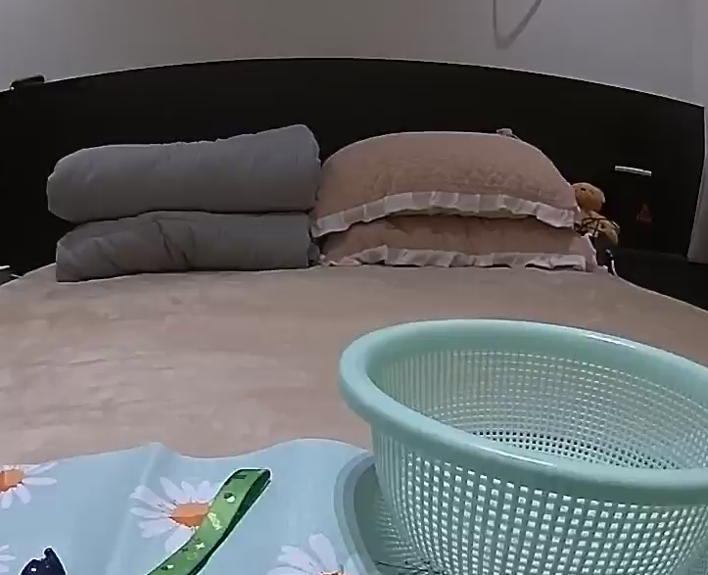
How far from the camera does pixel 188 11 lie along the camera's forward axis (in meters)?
1.698

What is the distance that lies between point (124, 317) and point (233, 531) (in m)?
0.597

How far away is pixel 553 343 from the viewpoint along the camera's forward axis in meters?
0.351

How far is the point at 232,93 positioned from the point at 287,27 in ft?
0.908

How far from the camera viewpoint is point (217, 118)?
5.579 feet

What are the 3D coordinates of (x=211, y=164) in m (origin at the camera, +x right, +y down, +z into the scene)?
(-0.314, -0.286, 1.323)

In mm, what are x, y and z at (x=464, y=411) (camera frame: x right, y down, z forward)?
(66, 71, 346)

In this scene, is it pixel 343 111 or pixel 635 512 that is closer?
pixel 635 512

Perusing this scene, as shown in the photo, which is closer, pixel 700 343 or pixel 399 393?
pixel 399 393

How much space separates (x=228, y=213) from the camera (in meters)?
1.350

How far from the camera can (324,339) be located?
626mm

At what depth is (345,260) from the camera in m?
1.418

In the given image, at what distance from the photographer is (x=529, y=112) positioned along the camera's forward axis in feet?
5.853

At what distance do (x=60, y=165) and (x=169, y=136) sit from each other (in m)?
0.450

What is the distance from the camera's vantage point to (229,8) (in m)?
1.710

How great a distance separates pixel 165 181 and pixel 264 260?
290 millimetres

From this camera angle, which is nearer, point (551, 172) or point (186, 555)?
point (186, 555)
